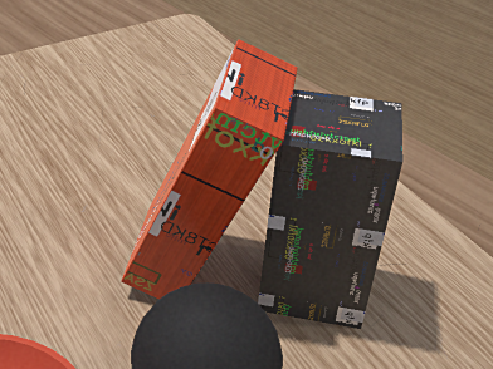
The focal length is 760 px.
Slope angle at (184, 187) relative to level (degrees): 90°
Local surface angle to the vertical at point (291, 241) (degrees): 0°
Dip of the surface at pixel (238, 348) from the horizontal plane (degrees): 36°
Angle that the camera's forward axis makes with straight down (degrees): 51°
